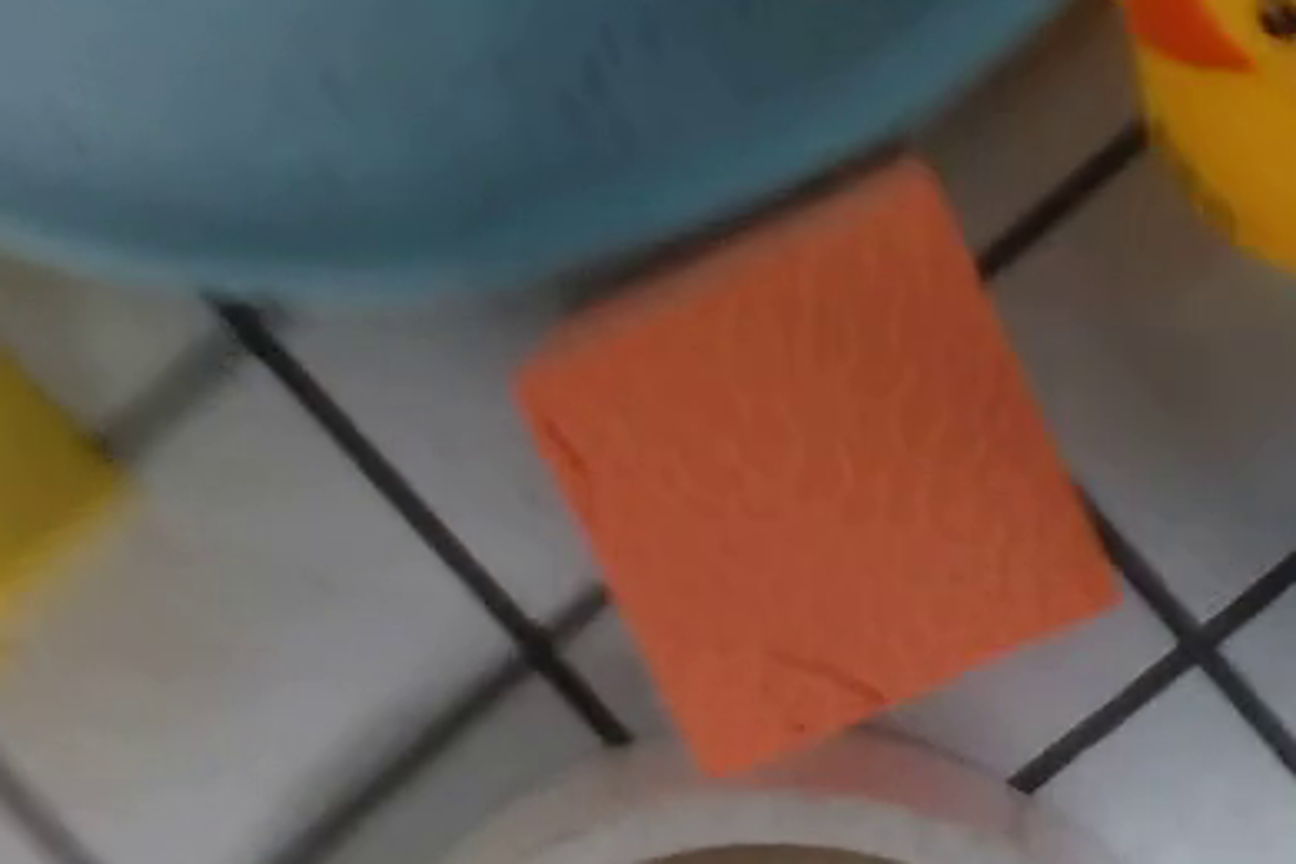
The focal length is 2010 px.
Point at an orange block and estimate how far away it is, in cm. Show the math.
Position in the image: (822, 450)
Edges: (598, 566), (1021, 372)
Span in the image = sqrt((1021 - 598)^2 + (566 - 372)^2) = 465 px
Actual span: about 3.8 cm
Distance = focal length * actual span / span in the image = 2010 * 3.8 / 465 = 16.4 cm
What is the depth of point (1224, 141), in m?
0.159
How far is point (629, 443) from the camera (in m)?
0.166
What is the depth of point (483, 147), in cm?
18.3
